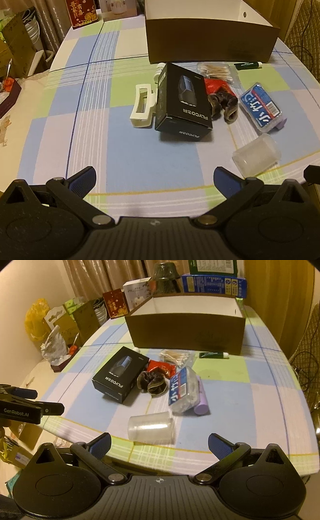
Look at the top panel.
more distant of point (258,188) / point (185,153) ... point (185,153)
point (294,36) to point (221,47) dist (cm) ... 83.1
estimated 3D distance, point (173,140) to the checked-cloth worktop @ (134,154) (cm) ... 6.9
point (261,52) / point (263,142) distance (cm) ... 28.3
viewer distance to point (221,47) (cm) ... 39.0
